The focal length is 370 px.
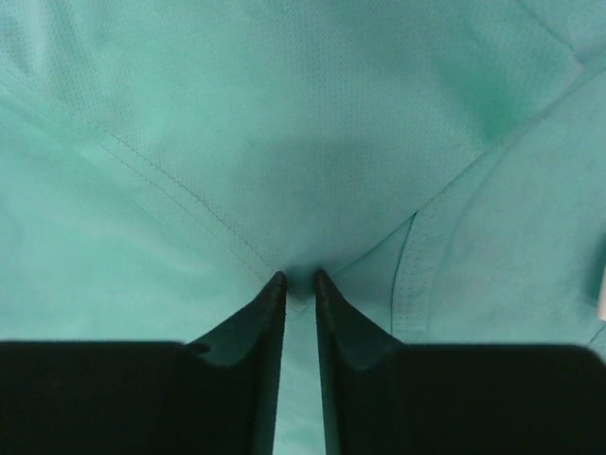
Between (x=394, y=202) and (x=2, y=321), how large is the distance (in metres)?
0.24

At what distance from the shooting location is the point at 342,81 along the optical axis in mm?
119

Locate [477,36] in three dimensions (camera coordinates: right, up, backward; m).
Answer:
(0.050, 0.055, -0.105)

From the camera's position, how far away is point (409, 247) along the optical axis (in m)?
0.14

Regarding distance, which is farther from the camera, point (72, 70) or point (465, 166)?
point (72, 70)

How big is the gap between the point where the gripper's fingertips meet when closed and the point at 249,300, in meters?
0.03

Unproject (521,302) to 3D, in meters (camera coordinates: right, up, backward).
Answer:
(0.080, -0.026, -0.135)

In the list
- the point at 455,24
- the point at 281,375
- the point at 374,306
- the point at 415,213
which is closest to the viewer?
the point at 455,24

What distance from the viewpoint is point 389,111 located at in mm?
119

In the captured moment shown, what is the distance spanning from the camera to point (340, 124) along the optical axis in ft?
0.41

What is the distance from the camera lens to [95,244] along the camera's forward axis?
0.577 feet

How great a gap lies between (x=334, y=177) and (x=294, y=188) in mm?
16

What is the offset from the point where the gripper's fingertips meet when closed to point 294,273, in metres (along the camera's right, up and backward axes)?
(-0.002, 0.002, -0.005)

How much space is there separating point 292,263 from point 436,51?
0.298ft

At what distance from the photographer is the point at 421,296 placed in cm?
14.4

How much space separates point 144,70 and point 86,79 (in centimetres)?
2.6

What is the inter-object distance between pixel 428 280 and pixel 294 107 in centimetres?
8.0

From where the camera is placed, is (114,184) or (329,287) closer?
(329,287)

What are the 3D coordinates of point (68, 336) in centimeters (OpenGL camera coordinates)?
(-13.4, -5.9, -21.0)

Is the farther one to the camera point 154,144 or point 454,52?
point 154,144

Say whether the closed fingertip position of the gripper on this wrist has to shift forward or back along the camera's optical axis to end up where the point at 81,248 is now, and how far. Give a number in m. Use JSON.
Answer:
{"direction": "forward", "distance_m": 0.030}

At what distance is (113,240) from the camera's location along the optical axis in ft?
0.56

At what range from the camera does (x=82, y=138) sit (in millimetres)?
152

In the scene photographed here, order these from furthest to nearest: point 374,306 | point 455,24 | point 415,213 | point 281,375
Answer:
point 281,375
point 374,306
point 415,213
point 455,24

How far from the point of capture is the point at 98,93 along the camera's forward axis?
0.14 metres

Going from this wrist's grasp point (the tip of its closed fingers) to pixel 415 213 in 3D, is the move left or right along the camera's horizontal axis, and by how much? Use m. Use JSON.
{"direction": "right", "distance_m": 0.041}

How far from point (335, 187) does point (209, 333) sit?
7.0 centimetres
